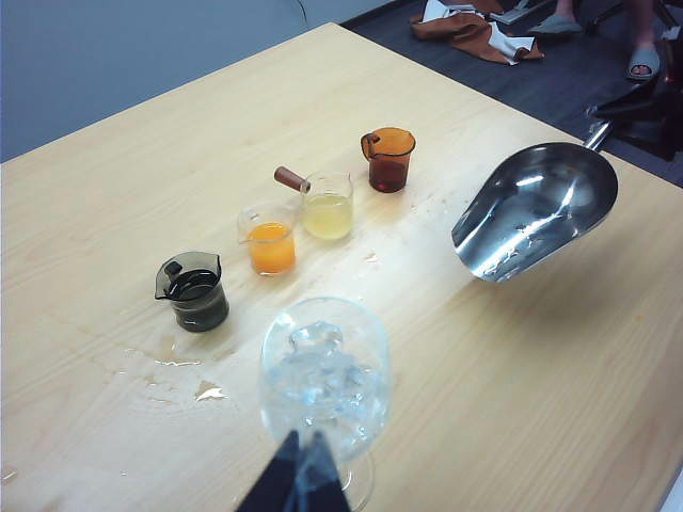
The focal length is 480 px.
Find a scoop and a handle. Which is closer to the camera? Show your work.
Scoop: pixel (551, 192), depth ≈ 48.6 cm
Handle: pixel (283, 175), depth ≈ 57.6 cm
Compare the depths: 48.6 < 57.6
Answer: scoop
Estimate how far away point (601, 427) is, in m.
0.430
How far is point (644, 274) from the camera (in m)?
0.543
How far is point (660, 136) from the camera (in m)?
0.489
